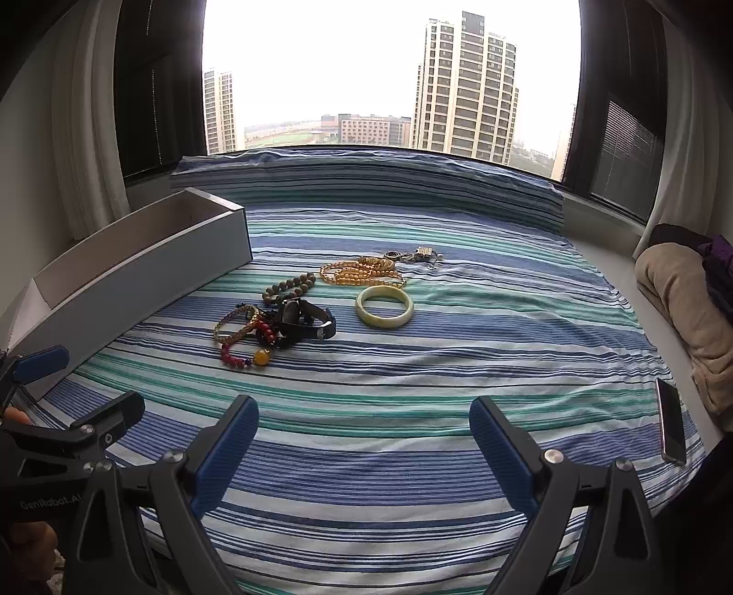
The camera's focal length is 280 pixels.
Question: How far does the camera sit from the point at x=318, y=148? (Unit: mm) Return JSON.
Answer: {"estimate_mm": 699}

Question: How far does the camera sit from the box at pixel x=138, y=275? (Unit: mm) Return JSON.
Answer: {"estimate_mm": 294}

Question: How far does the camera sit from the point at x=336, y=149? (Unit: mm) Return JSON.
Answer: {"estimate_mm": 693}

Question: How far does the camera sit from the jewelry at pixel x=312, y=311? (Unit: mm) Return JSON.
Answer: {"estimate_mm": 329}

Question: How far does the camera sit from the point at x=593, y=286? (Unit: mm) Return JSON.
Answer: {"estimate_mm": 453}

